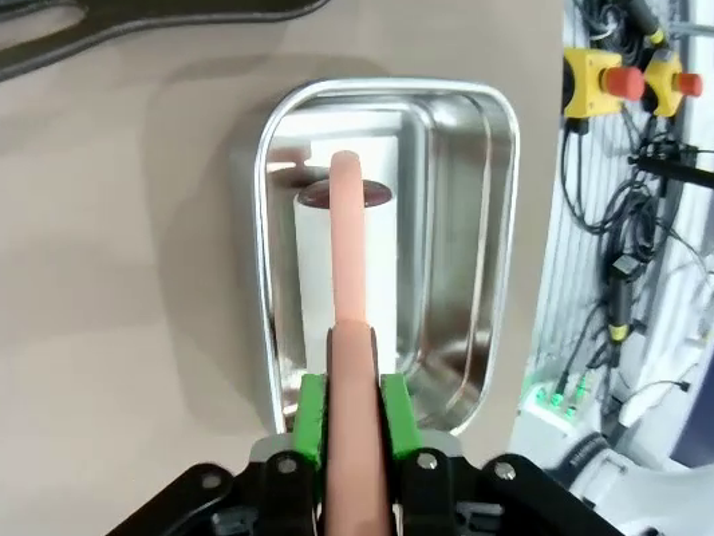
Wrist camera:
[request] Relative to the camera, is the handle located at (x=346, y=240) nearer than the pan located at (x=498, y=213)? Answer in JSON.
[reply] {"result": true}
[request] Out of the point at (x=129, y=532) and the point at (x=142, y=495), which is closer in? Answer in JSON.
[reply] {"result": "point at (x=129, y=532)"}
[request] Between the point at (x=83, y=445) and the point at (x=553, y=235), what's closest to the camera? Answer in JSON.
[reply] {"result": "point at (x=83, y=445)"}
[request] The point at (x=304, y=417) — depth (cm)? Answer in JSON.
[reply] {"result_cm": 12.6}
